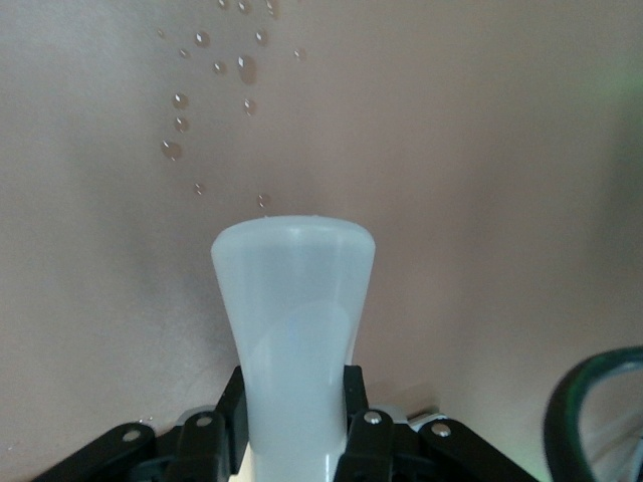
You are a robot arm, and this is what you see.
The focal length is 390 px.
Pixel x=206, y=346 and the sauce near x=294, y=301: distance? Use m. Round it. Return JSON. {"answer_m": 0.24}
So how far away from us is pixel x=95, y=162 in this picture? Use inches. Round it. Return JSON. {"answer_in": 10}
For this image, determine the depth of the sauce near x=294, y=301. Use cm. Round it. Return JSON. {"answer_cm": 13}
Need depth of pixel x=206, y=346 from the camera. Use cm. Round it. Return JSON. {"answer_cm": 34}
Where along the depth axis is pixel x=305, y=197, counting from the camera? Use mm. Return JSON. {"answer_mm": 330}
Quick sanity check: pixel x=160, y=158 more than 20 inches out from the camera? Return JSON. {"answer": false}
